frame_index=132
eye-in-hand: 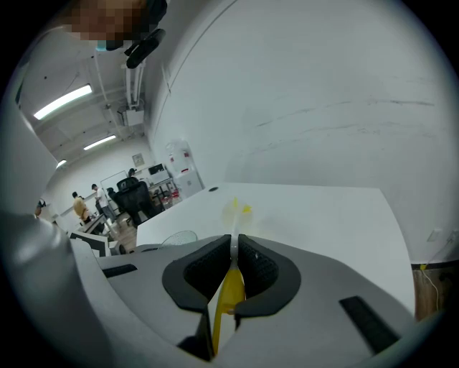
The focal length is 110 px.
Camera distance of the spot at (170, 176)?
2.78 metres
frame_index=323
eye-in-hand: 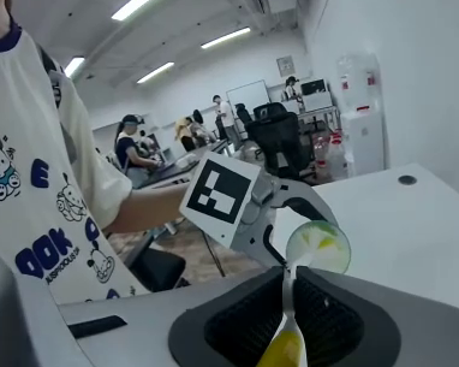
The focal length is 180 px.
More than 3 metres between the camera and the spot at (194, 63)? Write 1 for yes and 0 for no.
1
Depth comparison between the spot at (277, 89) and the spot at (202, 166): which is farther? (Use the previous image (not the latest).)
the spot at (202, 166)
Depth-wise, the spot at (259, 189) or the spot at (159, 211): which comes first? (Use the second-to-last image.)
the spot at (259, 189)
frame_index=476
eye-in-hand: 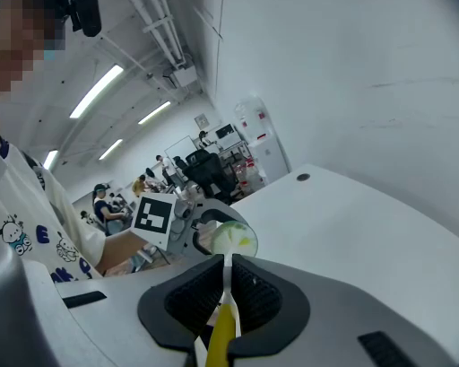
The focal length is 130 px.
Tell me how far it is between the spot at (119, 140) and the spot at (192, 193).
3.24 metres
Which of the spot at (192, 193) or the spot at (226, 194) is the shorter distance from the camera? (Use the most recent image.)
the spot at (226, 194)
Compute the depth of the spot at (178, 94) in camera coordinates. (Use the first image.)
1.10 metres
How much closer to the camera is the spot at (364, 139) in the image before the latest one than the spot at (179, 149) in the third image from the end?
0.25 metres
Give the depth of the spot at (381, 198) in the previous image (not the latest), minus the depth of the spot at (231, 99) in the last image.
-1.77 metres
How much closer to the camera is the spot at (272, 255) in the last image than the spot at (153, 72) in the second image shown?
4.25 metres
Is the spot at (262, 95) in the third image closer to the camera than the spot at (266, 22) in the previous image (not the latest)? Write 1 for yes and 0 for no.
1
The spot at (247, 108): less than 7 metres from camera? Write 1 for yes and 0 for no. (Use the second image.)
1
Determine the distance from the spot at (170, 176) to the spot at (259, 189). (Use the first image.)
2.97 metres
